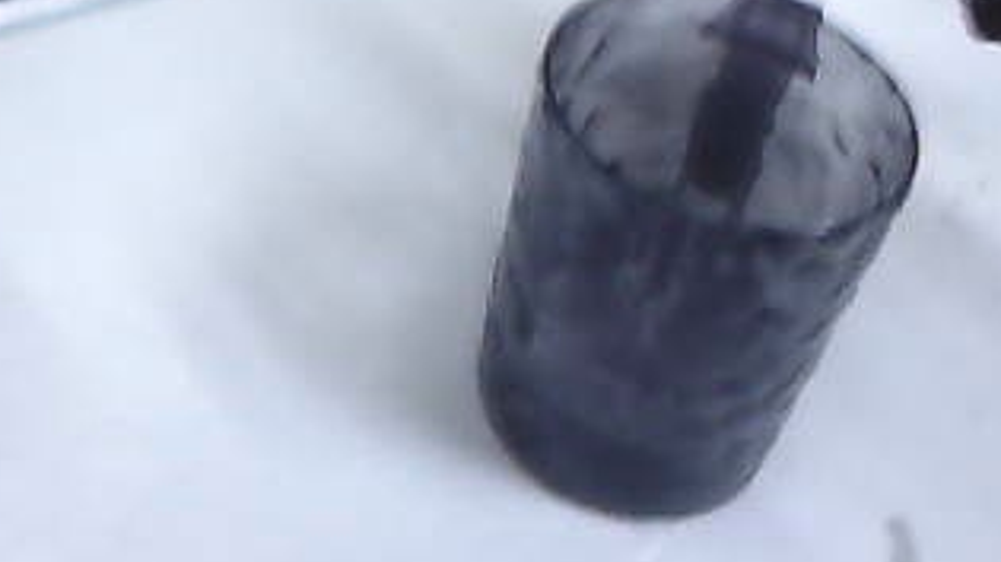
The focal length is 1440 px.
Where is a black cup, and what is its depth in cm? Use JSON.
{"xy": [716, 150], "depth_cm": 30.9}
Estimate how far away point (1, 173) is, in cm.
36.6
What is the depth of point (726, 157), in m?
0.308
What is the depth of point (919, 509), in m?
0.333
